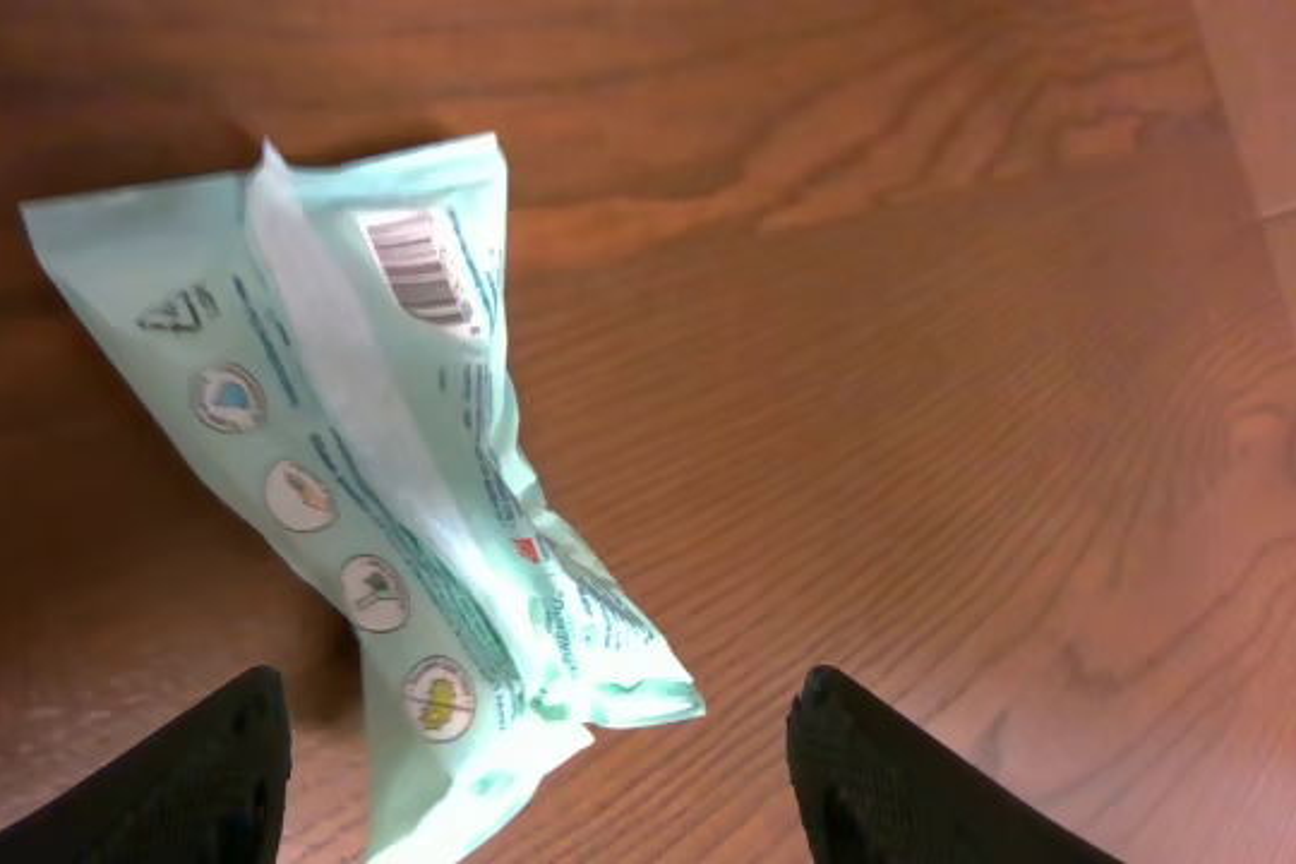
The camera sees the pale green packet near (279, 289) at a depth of 124 millimetres.
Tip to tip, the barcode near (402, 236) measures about 21 millimetres.
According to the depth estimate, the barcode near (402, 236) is 140 millimetres from the camera.
